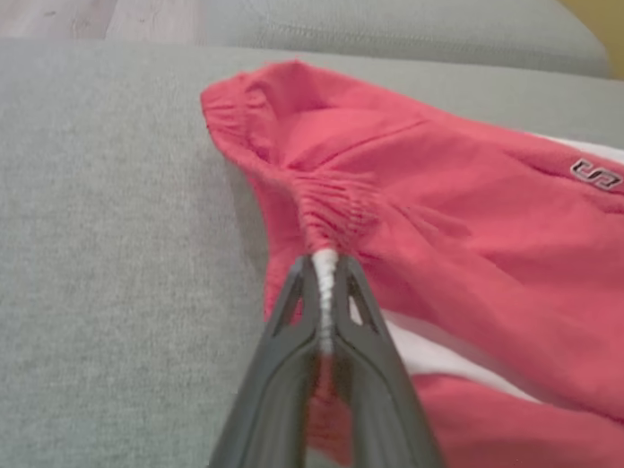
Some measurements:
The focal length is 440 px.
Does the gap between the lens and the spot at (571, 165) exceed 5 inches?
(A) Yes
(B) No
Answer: A
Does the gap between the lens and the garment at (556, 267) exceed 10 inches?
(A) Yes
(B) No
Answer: B
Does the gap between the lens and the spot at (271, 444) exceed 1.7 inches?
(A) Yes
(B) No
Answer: A
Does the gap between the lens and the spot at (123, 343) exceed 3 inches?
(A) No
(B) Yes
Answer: B
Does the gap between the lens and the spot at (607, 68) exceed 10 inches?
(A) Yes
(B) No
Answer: A
